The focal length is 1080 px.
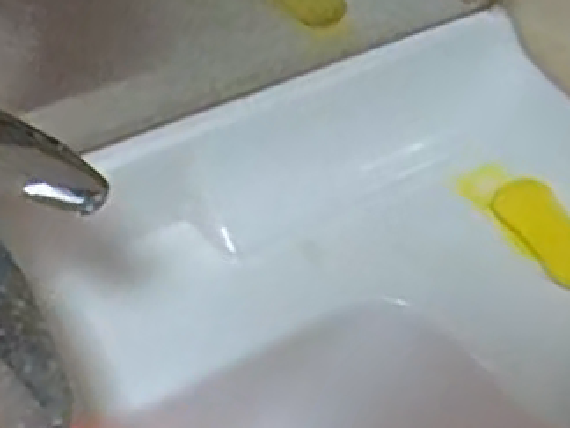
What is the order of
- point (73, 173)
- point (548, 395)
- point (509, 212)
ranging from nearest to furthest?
1. point (73, 173)
2. point (548, 395)
3. point (509, 212)

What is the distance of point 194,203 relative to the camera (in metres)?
0.643

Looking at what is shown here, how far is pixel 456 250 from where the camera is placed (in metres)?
0.658

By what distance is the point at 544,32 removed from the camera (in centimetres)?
72.5

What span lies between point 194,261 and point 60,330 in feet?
0.287

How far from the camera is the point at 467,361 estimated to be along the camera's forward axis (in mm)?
619

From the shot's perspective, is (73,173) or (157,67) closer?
(73,173)

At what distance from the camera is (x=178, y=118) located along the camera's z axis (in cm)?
63.5

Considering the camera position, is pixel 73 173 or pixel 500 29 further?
pixel 500 29

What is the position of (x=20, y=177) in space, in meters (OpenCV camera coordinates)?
(-0.104, -0.014, 0.420)

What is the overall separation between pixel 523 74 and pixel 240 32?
215 millimetres

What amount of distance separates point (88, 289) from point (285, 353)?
12.2 cm

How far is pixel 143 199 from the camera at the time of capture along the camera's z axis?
636mm

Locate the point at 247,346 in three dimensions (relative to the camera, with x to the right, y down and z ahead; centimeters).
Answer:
(-2.2, 7.8, 63.7)

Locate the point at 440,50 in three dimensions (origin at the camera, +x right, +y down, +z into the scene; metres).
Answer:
(0.101, -0.107, 0.704)

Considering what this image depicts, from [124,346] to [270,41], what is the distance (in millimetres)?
198

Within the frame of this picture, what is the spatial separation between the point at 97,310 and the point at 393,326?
0.174 meters

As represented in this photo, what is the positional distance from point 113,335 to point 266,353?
90mm

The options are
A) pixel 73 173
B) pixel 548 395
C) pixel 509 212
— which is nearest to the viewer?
pixel 73 173

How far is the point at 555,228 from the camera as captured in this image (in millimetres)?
666

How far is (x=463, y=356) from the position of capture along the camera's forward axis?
622 millimetres

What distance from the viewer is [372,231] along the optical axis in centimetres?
65.3

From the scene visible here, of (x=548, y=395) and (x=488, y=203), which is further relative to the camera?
(x=488, y=203)
